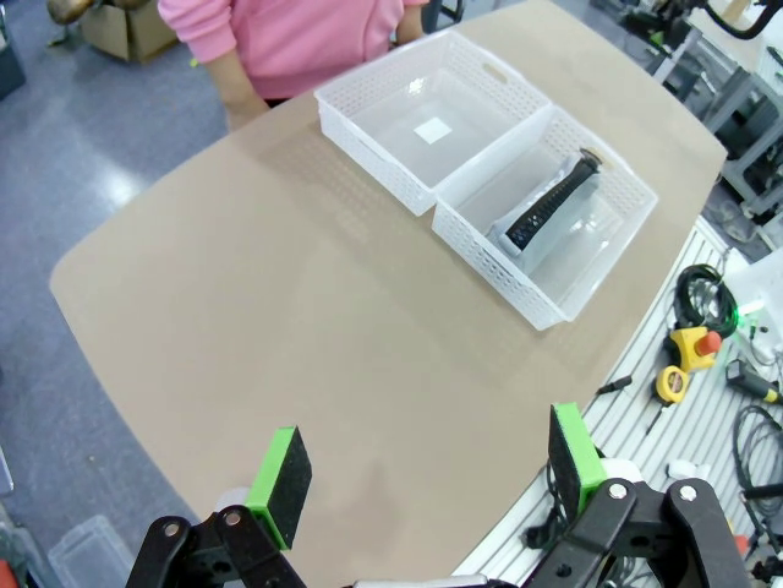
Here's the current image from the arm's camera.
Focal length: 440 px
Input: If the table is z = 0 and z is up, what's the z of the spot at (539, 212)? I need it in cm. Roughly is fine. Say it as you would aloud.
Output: nine centimetres
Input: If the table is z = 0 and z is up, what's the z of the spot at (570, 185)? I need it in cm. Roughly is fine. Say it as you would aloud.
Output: ten centimetres
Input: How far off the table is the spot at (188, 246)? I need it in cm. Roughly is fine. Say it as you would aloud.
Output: zero centimetres
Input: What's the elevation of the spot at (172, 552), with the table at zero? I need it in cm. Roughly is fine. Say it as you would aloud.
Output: thirty-eight centimetres
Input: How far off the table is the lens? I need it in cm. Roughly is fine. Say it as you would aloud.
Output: forty-eight centimetres
